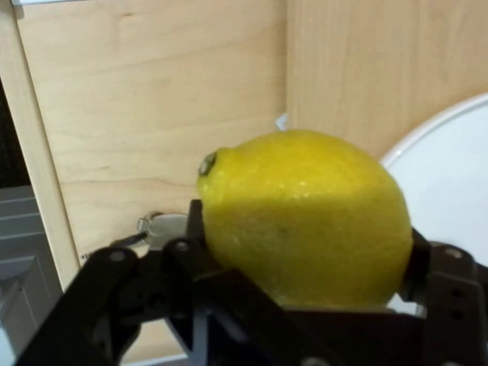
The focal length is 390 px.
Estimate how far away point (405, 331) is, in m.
0.091
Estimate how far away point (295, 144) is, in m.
0.133
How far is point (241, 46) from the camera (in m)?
0.286
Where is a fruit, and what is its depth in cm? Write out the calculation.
Location: (303, 218)
Edge pixels: (202, 217), (410, 223)
Size in pixels = √((410 - 202)² + (223 - 217)²) = 208 px
True size ≈ 7.0 cm
Depth = focal length × true size / size in pixels = 390 × 7.0 / 208 = 13.1 cm
